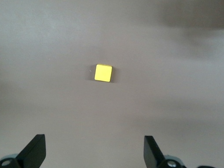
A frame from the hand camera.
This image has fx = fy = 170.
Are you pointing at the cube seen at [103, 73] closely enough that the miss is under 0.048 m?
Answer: yes
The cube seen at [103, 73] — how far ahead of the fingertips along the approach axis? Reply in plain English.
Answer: Still 0.382 m.
